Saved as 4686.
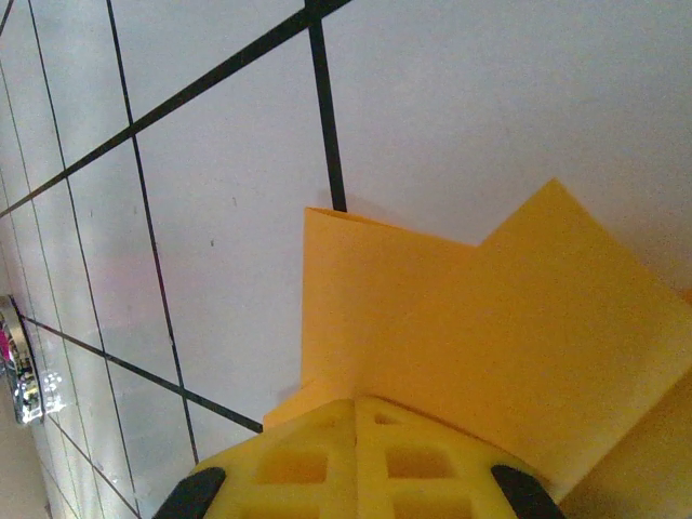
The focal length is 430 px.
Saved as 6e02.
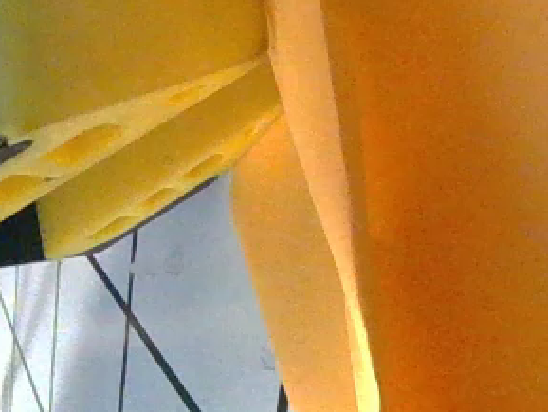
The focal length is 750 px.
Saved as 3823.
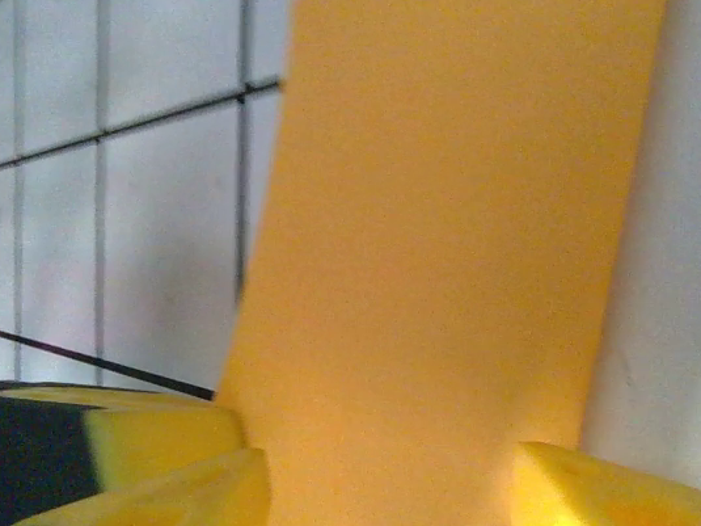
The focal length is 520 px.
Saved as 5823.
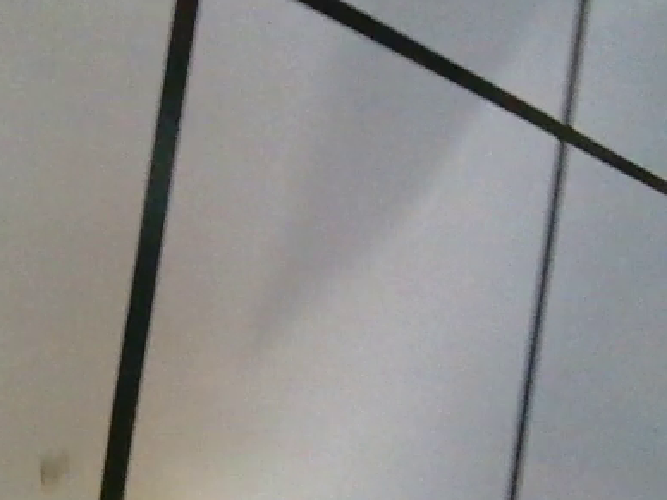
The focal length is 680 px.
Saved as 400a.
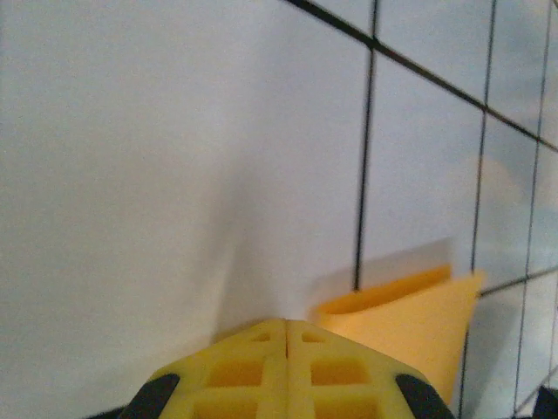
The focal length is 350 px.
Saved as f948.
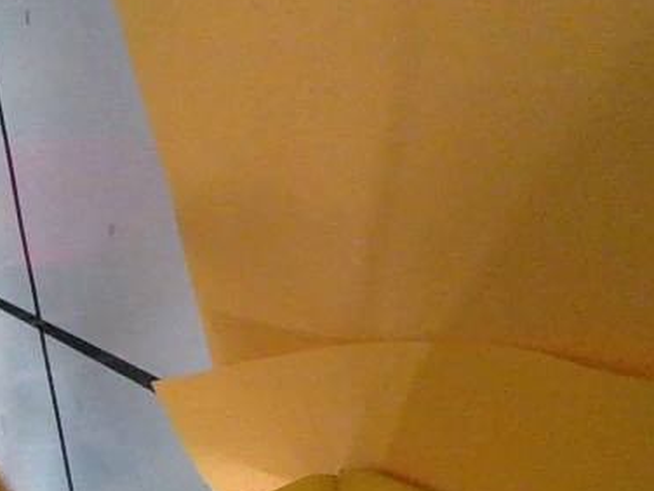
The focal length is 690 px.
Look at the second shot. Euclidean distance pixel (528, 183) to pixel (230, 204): 3 in
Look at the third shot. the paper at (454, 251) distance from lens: 5 in
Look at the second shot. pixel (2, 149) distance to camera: 3 in
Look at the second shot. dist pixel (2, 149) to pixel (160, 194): 3 in
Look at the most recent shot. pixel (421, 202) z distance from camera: 3 in
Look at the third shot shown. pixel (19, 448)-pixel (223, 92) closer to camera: Pixel (19, 448)
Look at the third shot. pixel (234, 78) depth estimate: 7 in
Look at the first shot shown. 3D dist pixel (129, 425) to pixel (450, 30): 10 in
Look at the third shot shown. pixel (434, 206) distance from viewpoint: 5 in
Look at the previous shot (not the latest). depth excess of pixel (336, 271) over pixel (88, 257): 2 in
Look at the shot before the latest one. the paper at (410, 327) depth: 5 in
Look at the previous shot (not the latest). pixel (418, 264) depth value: 6 in
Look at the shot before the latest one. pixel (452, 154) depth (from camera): 6 in
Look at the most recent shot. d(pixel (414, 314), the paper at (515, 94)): 1 in
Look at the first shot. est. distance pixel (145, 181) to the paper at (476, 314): 5 in
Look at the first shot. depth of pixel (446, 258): 3 in
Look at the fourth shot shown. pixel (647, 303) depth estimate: 8 in
